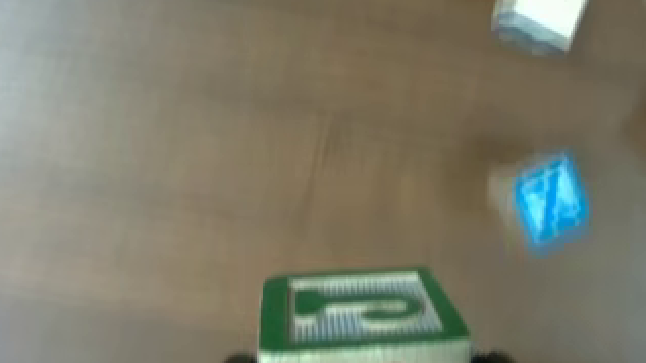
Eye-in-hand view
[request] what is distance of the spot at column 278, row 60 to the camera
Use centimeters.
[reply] 29.5
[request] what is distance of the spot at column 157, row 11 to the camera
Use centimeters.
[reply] 28.9
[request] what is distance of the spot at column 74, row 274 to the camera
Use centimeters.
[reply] 29.6
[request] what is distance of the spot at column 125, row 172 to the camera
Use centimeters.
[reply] 29.4
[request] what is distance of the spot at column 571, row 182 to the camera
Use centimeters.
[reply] 28.2
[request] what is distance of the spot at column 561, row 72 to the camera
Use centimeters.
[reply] 30.7
